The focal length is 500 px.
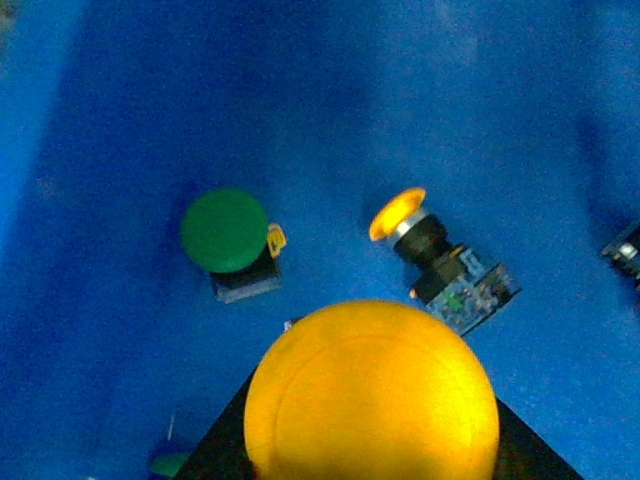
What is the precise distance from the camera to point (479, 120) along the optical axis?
329 mm

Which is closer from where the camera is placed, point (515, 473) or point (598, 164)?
point (515, 473)

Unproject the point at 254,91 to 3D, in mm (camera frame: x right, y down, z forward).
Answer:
(-42, -95, 325)

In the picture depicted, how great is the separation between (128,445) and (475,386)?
8.35 inches

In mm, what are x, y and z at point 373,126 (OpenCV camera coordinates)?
(34, -72, 325)

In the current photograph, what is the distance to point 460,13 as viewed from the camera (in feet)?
1.17

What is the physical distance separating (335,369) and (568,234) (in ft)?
0.89

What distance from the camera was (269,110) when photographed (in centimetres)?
32.5

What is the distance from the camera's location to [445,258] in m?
0.25

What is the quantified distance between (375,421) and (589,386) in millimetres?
240

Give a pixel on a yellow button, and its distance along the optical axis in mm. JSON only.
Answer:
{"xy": [371, 429], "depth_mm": 71}

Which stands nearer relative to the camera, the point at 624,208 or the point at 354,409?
the point at 354,409

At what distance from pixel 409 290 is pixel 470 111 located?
13.3cm

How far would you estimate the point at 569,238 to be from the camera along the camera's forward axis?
299 millimetres

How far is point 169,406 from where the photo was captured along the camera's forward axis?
0.25m

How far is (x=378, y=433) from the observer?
7.0 centimetres

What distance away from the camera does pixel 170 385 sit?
0.25 meters

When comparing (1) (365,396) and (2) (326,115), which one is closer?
(1) (365,396)
